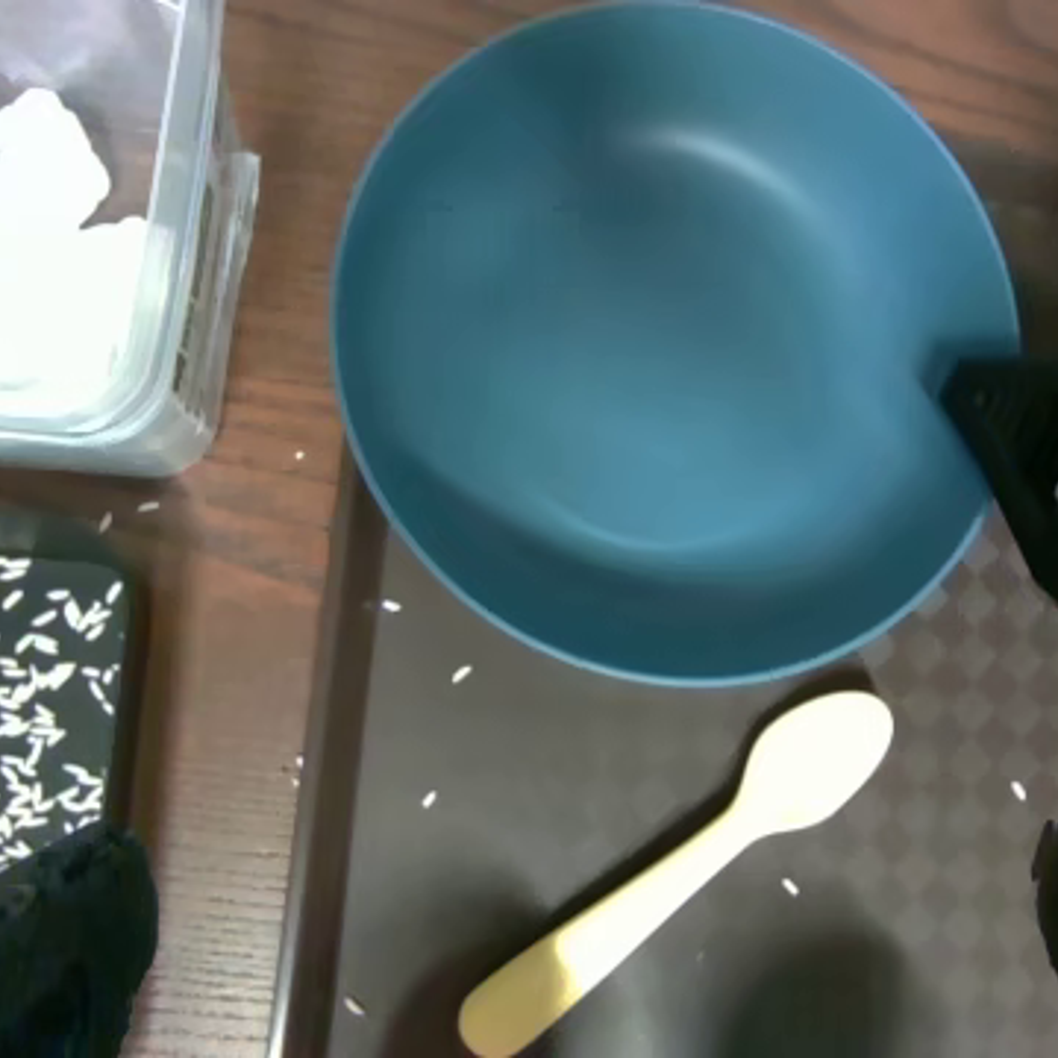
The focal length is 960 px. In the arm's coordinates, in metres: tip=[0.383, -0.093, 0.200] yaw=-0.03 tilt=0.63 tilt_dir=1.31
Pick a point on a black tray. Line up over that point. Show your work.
Black tray: at (853, 950)
Where the gripper would land: (473, 742)
Offset right in the picture ≈ 0.122 m
Offset up in the picture ≈ -0.064 m
Picture right, in the arm's axes = (cos(yaw), sin(yaw)) = (cos(-0.03), sin(-0.03)) = (1.000, -0.030)
Picture up, in the arm's axes = (-sin(yaw), cos(yaw)) = (0.030, 1.000)
Move = offset right · picture right + offset up · picture up = 0.122 · (1.000, -0.030) + (-0.064) · (0.030, 1.000) = (0.120, -0.068) m
Goal = tip + move = (0.383, -0.093) + (0.120, -0.068) = (0.503, -0.161) m
Length of the move = √(0.120² + (-0.068)²) = 0.138 m
Lined up before the move (within 0.02 m)? 0.138 ≥ 0.02, so no
